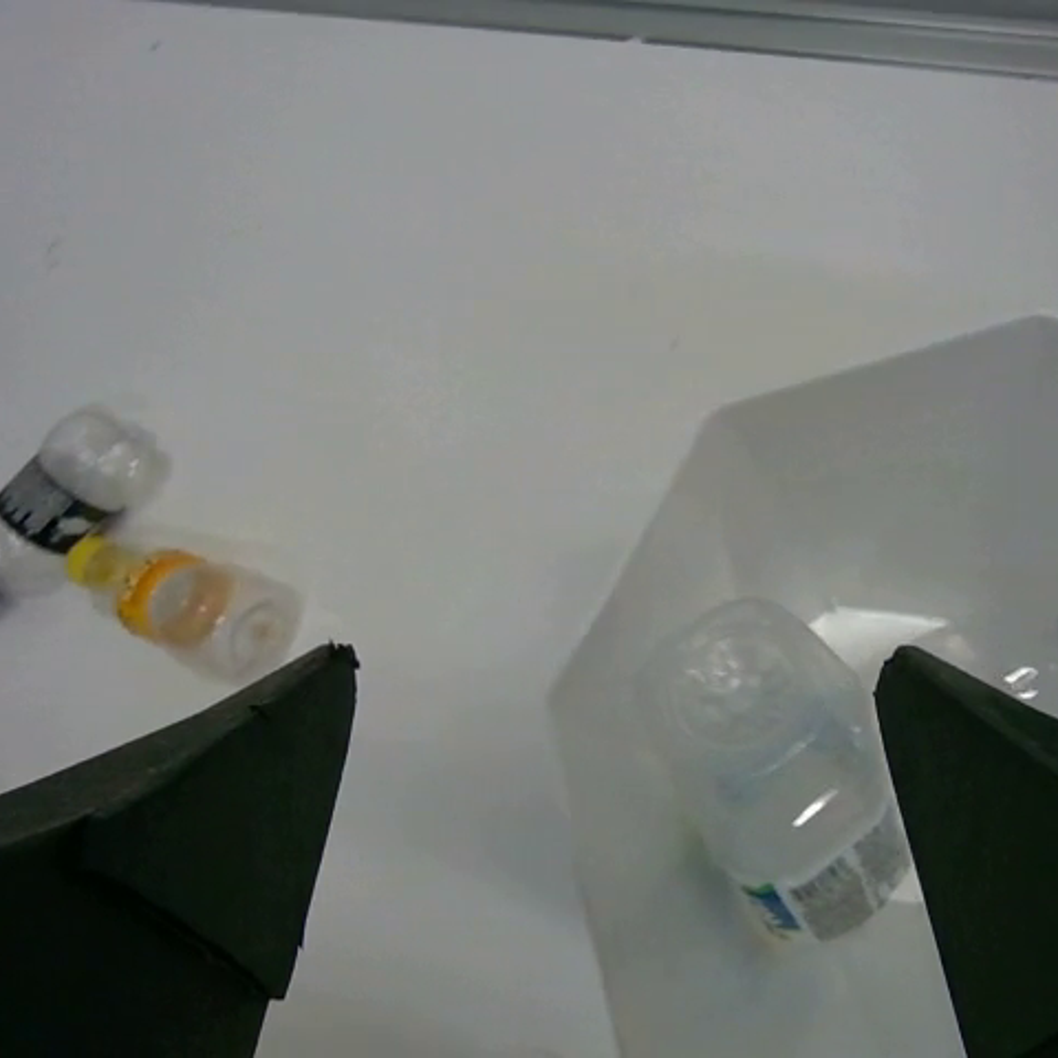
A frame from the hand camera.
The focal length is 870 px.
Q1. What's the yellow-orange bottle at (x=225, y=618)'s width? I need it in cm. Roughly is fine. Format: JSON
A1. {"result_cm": 6}

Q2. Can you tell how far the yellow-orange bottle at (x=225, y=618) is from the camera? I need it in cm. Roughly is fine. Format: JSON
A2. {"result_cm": 54}

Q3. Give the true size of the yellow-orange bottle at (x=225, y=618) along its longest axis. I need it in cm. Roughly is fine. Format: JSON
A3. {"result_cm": 15}

